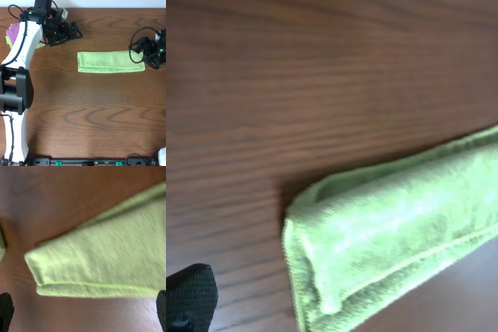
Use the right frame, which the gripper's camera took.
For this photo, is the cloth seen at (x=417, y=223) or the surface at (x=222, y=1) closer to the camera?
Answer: The surface at (x=222, y=1).
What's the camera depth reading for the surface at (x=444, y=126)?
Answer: 27.8 cm.
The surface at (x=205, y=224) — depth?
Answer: 18.7 cm.
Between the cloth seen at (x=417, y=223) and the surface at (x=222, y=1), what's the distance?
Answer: 19.8 cm.
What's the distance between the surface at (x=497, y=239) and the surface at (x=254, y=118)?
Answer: 30.0 cm.
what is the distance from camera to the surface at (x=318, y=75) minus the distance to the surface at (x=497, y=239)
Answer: -13.9 cm.
